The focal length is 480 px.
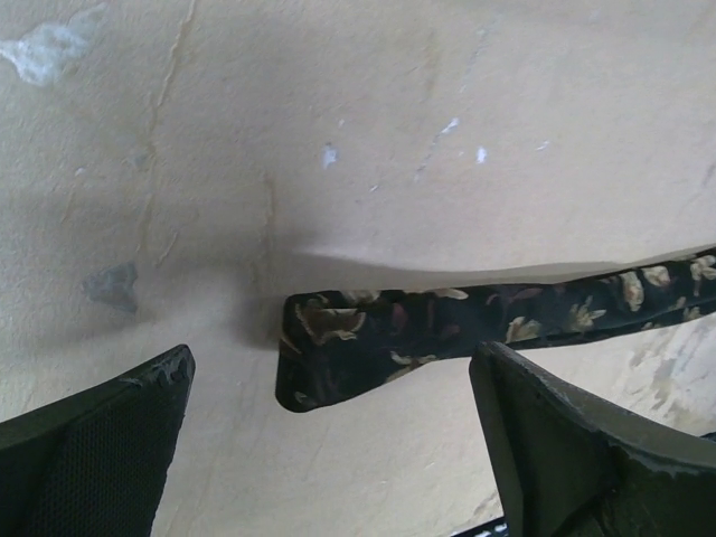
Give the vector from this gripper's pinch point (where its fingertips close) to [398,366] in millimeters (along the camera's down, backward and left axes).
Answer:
(12, -41, -21)

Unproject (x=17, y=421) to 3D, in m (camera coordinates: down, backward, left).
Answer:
(0.028, -0.089, 0.063)

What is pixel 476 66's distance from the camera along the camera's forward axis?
0.190 meters

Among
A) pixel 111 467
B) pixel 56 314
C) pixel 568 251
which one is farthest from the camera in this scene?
pixel 568 251

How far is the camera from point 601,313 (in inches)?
10.34

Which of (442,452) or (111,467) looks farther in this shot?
(442,452)

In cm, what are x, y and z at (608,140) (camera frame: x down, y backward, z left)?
(-6.5, -24.0, -12.6)

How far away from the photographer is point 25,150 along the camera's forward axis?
13.3 cm

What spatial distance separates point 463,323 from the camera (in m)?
0.210

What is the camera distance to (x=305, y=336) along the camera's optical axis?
16.4 cm

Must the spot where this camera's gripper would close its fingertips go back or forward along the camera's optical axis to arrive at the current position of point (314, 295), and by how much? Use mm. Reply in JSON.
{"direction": "forward", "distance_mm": 36}

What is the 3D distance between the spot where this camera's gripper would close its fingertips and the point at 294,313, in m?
0.028

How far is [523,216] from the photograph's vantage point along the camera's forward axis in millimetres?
230

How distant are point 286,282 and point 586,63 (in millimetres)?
168

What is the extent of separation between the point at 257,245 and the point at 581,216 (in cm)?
17.2

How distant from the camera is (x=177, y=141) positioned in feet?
0.491

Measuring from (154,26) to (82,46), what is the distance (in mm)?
20

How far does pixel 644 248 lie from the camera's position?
287 mm

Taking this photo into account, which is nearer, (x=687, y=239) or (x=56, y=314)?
(x=56, y=314)

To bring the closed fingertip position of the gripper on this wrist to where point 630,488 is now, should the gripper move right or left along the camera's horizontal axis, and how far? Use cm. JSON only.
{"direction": "right", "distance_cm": 4.6}

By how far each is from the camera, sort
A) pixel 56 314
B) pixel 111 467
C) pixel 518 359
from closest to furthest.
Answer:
pixel 111 467 → pixel 518 359 → pixel 56 314

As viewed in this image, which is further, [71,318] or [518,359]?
[71,318]

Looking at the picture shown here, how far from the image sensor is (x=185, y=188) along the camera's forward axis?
0.155m

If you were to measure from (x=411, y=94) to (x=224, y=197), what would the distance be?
79mm

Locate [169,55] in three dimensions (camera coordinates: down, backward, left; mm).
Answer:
(-62, -141, 55)

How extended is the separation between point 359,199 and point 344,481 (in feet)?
0.459

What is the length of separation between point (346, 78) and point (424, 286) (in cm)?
9.5
